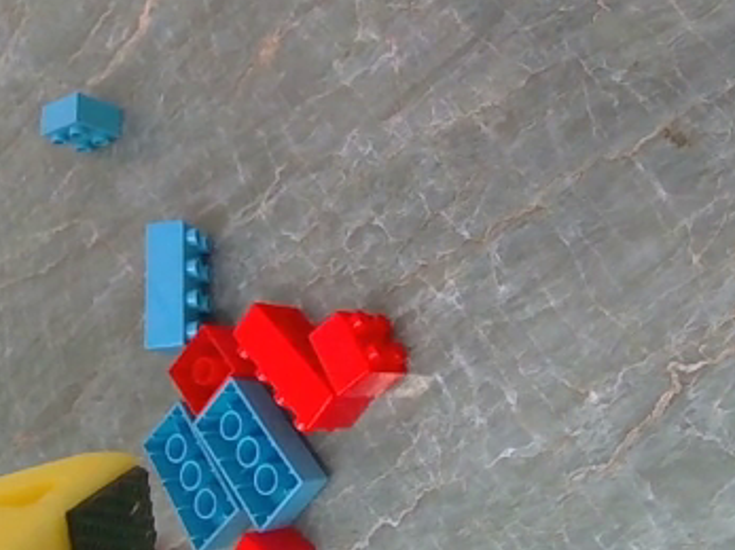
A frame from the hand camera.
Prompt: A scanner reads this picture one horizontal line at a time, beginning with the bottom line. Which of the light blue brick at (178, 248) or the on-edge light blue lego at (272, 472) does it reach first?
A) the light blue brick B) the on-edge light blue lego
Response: B)

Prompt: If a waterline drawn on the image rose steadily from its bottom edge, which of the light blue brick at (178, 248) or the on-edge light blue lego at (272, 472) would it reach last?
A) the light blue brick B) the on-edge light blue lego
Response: A)

